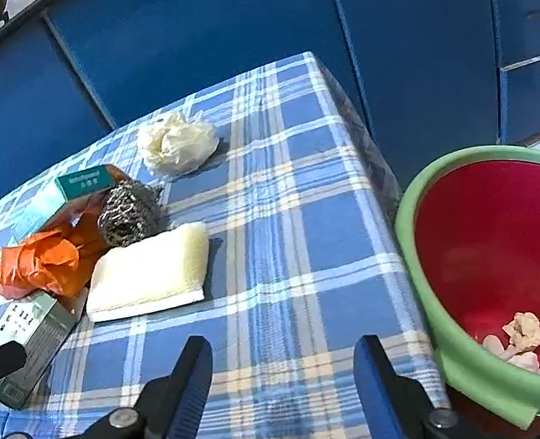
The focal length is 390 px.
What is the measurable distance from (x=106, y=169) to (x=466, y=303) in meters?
0.395

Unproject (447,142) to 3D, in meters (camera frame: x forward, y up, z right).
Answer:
(0.873, 0.198, 0.438)

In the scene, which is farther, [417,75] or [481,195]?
[417,75]

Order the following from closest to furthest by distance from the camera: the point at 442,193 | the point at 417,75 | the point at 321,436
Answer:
the point at 321,436
the point at 442,193
the point at 417,75

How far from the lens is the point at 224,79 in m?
0.661

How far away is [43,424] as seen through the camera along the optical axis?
0.189 m

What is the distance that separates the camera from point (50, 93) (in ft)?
1.914

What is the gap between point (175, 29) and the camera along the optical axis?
0.584 metres

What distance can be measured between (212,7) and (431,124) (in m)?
0.552

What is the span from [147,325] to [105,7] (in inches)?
21.82

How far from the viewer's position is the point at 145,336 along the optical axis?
213 mm

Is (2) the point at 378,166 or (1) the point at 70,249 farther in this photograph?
(2) the point at 378,166

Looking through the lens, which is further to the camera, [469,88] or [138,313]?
[469,88]

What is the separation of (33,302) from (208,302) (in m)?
0.139

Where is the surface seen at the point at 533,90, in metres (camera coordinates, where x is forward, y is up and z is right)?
(0.819, 0.362, 0.702)

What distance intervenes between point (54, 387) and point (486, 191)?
1.282ft

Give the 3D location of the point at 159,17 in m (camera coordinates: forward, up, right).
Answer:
(0.565, 0.340, -0.185)

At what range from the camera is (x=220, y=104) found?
408 mm

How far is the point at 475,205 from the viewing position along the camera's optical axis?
0.327 meters

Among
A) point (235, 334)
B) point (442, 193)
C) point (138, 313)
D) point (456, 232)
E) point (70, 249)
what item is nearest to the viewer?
point (235, 334)

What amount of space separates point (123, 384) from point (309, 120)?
24.1cm

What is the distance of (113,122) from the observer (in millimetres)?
654

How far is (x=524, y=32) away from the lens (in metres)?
0.718
